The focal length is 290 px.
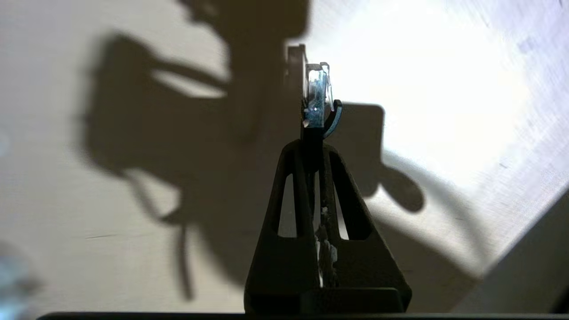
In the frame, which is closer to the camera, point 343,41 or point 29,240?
point 343,41

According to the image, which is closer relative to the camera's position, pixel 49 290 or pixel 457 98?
pixel 457 98

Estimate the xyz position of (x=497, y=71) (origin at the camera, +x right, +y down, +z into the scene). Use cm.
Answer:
(10.6, -4.6, 14.2)

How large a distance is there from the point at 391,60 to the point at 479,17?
0.04 m

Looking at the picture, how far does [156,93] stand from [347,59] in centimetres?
12.4

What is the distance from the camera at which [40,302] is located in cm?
27.5

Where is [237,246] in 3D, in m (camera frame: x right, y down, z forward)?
(-0.035, 0.062, 0.216)

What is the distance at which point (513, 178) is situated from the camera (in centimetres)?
15.9

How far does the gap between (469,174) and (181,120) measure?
0.18 m

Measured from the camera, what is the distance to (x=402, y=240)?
0.18m

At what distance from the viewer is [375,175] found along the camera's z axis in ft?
0.57

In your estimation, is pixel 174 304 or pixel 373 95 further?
pixel 174 304

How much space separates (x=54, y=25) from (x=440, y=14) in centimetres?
23.2

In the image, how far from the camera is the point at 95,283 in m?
0.27

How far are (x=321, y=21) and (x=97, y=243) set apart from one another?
0.25 meters

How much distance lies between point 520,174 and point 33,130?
329 millimetres

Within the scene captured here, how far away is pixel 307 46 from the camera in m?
0.16

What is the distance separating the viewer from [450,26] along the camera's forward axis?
14.1 centimetres

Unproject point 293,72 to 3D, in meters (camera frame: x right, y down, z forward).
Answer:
(0.005, -0.053, 0.166)

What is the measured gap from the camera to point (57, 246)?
253 mm

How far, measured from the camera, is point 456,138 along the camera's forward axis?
15.7 cm
